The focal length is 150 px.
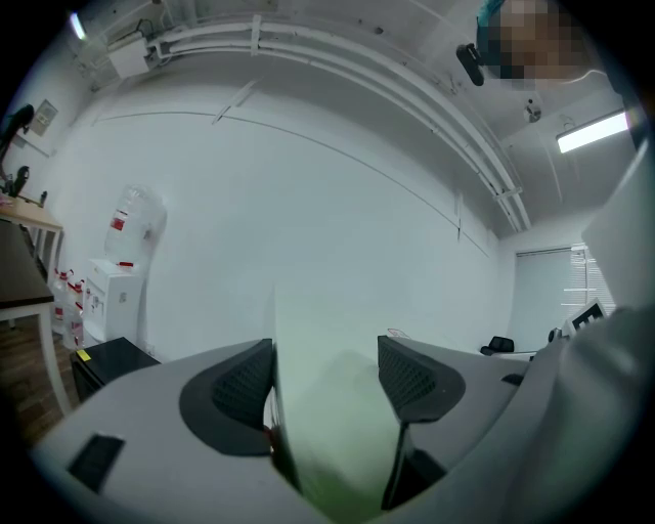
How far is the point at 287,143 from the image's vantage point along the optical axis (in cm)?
93.5

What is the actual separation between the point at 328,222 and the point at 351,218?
0.17 metres

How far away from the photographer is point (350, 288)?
984 millimetres

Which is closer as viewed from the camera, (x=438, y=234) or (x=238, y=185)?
(x=238, y=185)

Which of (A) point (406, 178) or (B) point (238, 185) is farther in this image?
(A) point (406, 178)

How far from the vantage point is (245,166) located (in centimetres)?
85.3

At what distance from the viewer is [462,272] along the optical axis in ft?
4.36

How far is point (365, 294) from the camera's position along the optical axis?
101.0cm

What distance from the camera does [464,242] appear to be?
137.5cm

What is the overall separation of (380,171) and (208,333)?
1680 mm

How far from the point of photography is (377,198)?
3.574 ft

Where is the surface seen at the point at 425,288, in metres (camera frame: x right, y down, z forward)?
(0.823, 0.215, 1.160)

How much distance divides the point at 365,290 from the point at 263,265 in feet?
2.20

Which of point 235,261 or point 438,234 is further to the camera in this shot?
point 438,234

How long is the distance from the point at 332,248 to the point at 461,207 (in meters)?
1.69

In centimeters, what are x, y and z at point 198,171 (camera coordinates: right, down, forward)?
(-86.7, -61.4, 76.4)

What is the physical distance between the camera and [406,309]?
3.592ft

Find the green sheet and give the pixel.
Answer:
[328, 431]
